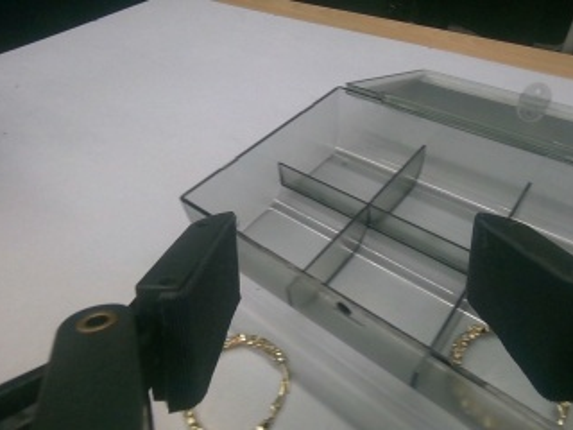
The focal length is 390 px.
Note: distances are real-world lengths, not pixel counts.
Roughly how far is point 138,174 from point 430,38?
0.335 meters

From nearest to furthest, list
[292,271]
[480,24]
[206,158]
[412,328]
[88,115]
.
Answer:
[292,271] → [412,328] → [206,158] → [88,115] → [480,24]

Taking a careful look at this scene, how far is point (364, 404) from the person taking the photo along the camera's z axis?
0.150 meters

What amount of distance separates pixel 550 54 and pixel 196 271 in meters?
0.428

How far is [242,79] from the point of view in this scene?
36.2 cm

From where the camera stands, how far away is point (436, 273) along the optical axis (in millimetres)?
182

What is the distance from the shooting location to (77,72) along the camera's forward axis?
1.338 ft

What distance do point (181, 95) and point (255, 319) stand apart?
0.787 feet

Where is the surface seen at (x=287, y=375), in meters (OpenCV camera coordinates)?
(0.001, 0.067, 0.162)

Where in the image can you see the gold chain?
[248,377]

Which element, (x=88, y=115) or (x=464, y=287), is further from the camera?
(x=88, y=115)

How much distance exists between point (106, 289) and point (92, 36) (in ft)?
1.314

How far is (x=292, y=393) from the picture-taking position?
0.157 meters

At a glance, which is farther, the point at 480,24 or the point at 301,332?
the point at 480,24

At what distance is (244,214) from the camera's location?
0.217 m

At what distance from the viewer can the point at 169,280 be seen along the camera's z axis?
71mm

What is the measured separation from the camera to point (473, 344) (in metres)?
0.158

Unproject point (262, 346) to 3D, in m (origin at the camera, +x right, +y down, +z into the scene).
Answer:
(-0.010, 0.058, 0.173)
